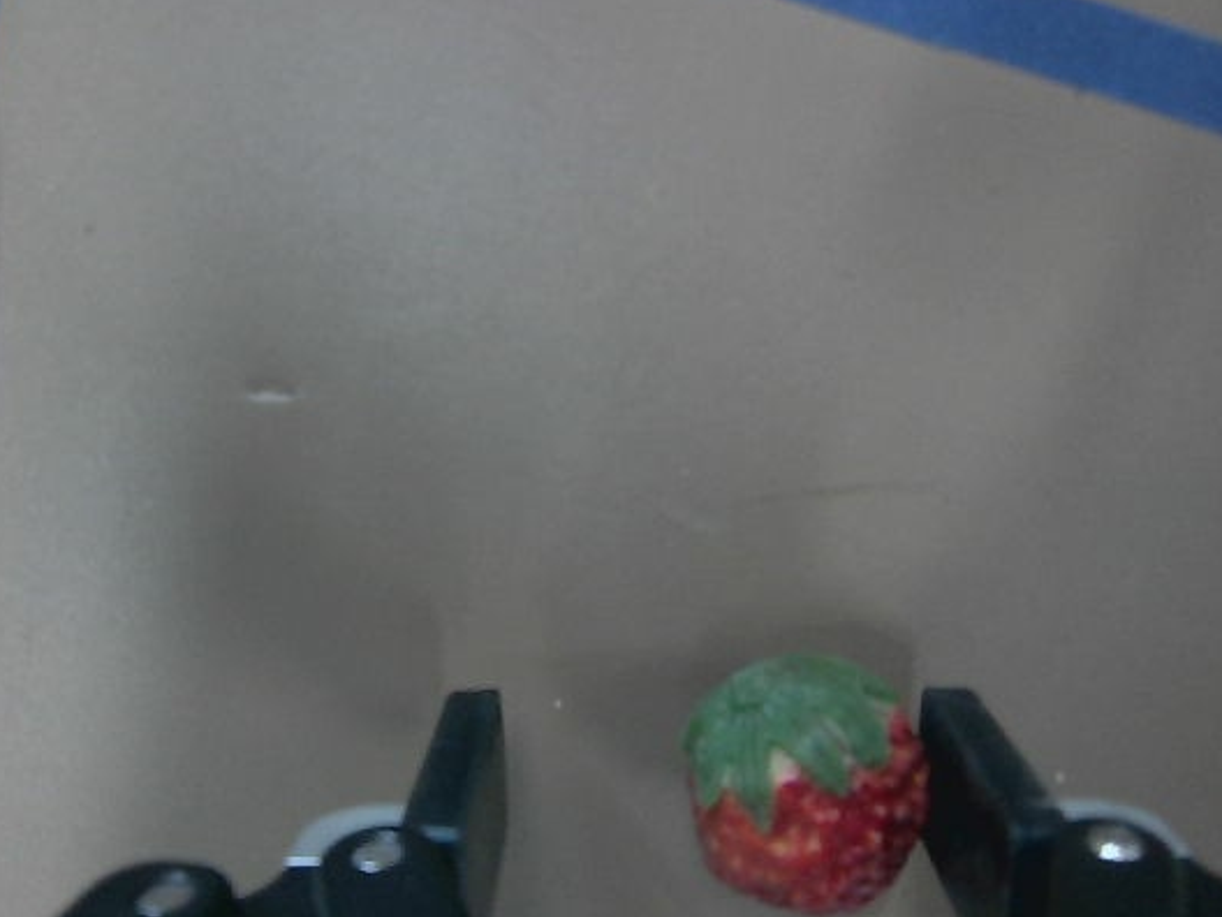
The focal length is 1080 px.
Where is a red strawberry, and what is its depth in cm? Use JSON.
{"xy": [808, 767], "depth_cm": 13.3}
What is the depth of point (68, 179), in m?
0.142
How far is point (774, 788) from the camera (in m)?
0.134
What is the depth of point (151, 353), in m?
0.148
